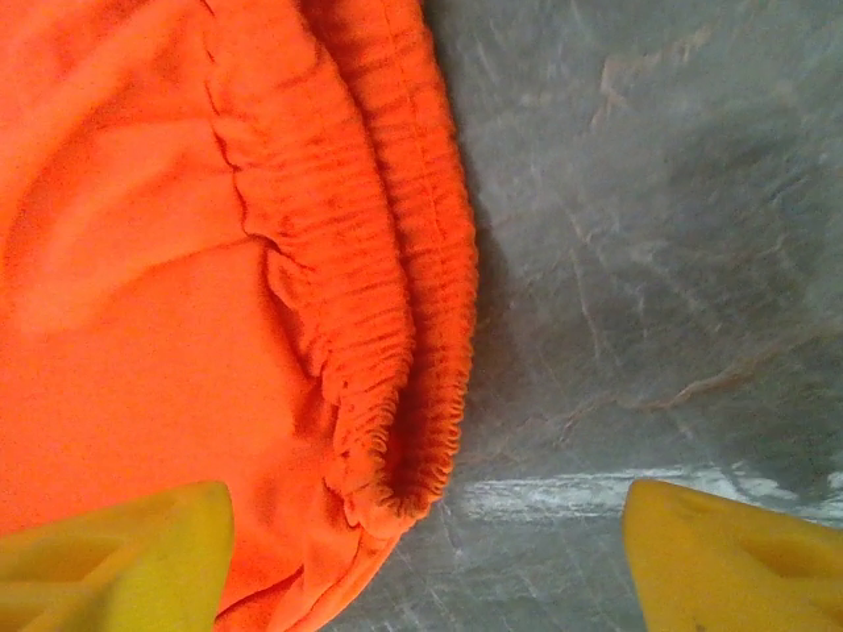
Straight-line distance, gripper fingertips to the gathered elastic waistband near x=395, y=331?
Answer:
I estimate 0.044 meters.
